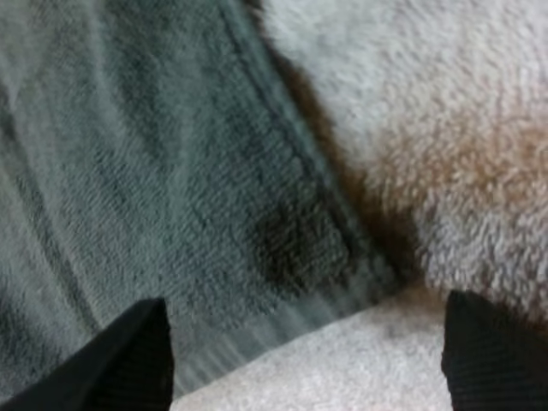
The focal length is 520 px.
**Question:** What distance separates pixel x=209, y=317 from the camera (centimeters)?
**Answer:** It's about 17.8 centimeters away.

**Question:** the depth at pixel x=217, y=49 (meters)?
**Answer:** About 0.148 meters.

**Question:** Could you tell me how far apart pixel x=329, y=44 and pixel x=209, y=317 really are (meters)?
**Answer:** I'd say 0.099 meters.

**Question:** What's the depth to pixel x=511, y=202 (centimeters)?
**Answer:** The camera is 11.0 centimeters from pixel x=511, y=202.

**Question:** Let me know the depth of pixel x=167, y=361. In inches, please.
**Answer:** It's roughly 4.2 inches from the lens.

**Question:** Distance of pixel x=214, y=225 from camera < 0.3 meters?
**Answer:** Yes

